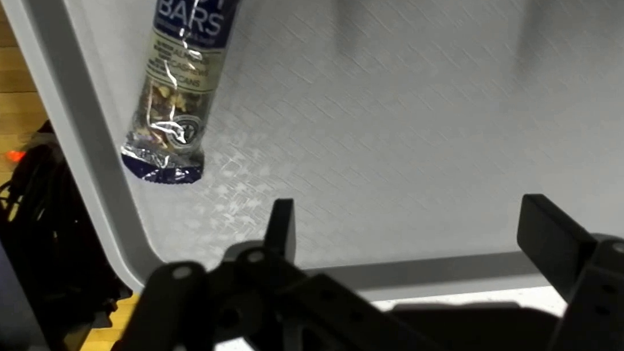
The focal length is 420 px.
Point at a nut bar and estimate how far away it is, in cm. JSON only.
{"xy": [181, 73], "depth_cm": 20.7}
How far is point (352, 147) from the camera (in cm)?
25.0
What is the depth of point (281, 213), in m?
0.141
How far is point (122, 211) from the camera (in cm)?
25.6
